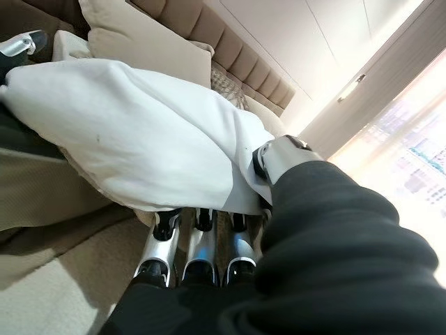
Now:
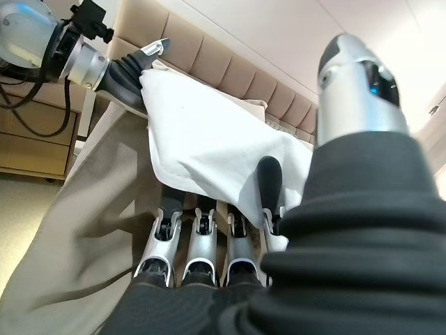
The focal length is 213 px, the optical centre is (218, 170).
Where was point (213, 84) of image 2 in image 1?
[152, 13]
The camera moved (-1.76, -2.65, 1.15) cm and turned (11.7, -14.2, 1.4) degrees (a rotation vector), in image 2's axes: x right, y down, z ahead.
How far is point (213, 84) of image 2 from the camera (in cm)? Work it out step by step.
Match in image 1: (152, 13)
Lens distortion: small
With the camera's turn undone = (152, 13) rotated by (-11.7, 14.2, -1.4) degrees = (208, 78)
Shift in y = 78 - 84 = -6 px, too small to triangulate
Estimated depth: about 121.7 cm
